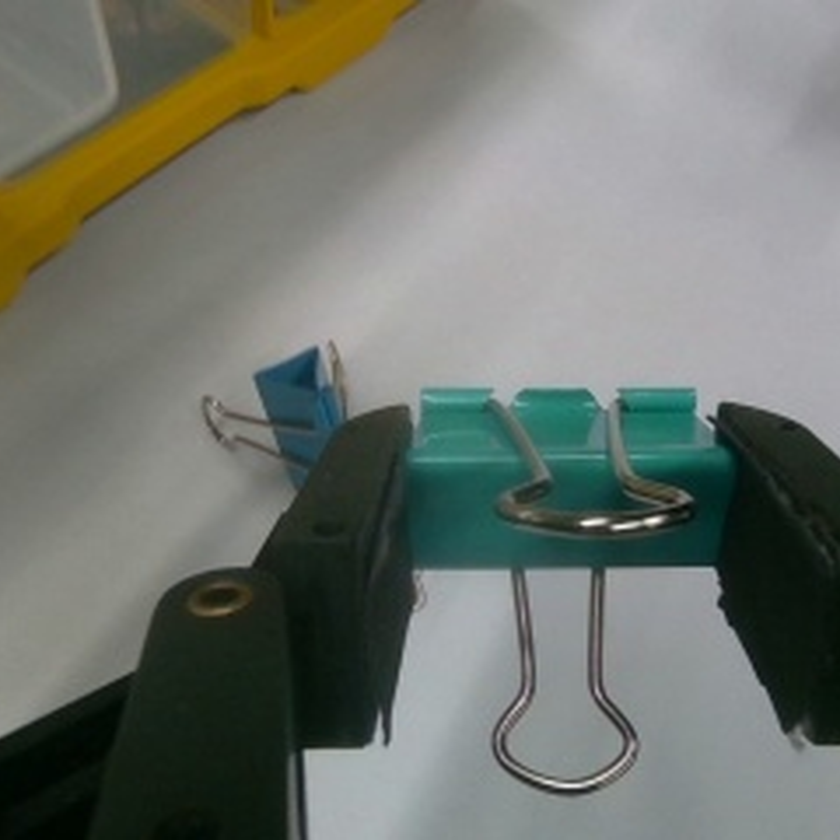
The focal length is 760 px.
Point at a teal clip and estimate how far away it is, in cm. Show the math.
Position in the image: (589, 516)
Edges: (411, 479), (733, 479)
Size in pixels = 733 - 411 = 322 px
True size ~ 4.0 cm
Depth = focal length * true size / size in pixels = 760 * 4.0 / 322 = 9.4 cm
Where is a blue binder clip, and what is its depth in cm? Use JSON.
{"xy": [302, 383], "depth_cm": 20.9}
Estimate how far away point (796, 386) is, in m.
0.285
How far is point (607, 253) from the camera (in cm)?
30.0
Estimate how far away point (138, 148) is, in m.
0.255
